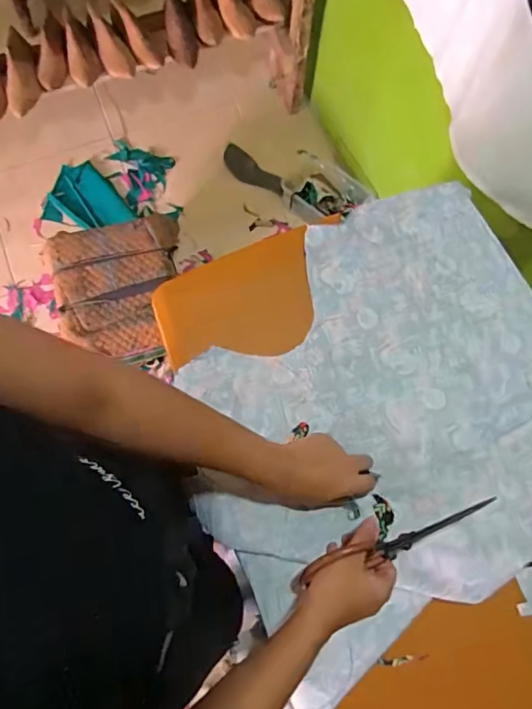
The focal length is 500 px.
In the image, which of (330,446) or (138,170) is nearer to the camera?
(330,446)

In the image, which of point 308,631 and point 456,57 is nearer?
point 308,631

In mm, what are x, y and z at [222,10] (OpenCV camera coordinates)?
(-123, -969, 1428)

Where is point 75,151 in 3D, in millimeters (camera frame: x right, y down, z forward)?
(-617, -654, 1624)

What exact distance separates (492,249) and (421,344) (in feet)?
0.590

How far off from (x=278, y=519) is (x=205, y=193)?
3.865 feet

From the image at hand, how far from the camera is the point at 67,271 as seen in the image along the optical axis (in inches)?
45.25

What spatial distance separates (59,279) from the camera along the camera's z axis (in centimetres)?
114.2

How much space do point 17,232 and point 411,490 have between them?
1.447 metres

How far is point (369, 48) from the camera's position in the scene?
135.2cm

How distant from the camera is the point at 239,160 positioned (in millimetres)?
1526

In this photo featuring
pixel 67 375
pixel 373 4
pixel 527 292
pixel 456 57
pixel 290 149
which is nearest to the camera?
pixel 67 375

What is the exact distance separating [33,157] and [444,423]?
1549mm

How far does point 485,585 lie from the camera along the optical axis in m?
0.532

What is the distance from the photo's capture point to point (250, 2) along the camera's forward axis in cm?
142.5

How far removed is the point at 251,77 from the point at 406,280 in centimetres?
122.1

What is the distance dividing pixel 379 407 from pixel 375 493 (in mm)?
103

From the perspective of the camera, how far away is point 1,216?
5.052ft

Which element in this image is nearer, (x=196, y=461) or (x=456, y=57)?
(x=196, y=461)

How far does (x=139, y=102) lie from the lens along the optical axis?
1.632 m

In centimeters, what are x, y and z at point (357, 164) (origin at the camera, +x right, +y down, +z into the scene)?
(30.2, -62.7, 166.6)

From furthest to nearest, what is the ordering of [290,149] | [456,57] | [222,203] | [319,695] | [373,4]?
[290,149]
[222,203]
[373,4]
[456,57]
[319,695]

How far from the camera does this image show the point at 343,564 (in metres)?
0.456
